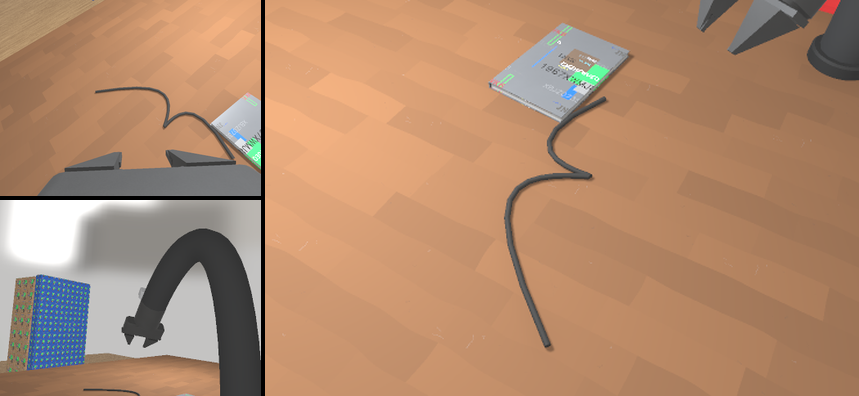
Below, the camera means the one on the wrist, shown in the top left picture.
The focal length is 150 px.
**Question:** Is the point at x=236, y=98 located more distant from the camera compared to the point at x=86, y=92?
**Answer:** Nope.

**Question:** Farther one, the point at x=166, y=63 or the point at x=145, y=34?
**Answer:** The point at x=145, y=34.

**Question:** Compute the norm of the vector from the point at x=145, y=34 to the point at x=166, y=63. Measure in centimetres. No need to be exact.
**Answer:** 16 centimetres.

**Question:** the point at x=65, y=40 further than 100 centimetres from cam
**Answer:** Nope.

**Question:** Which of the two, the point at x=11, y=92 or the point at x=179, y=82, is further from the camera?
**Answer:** The point at x=11, y=92.

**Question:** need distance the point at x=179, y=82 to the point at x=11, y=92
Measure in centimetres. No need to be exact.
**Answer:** 52 centimetres.

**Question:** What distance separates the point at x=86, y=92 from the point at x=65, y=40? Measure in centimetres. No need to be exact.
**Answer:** 28 centimetres.

